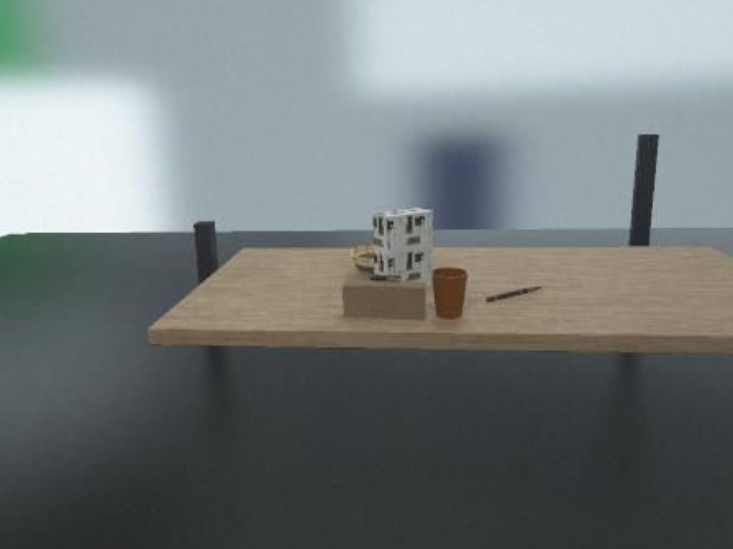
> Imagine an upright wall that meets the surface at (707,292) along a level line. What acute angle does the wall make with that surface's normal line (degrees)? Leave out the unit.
0
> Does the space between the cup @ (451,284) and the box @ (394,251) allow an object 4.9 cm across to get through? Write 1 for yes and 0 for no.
1
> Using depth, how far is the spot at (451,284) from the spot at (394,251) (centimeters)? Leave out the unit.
15.5
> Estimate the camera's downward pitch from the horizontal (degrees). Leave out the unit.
17
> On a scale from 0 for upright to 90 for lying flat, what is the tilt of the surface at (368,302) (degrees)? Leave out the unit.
0
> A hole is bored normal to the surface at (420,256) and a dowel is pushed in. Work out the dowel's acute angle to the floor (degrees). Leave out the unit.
0
